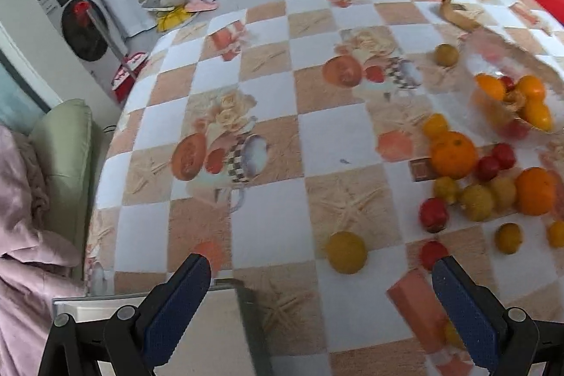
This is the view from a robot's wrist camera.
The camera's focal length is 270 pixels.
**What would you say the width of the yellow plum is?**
1.0 in

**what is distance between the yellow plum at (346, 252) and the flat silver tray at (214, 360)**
4.7 in

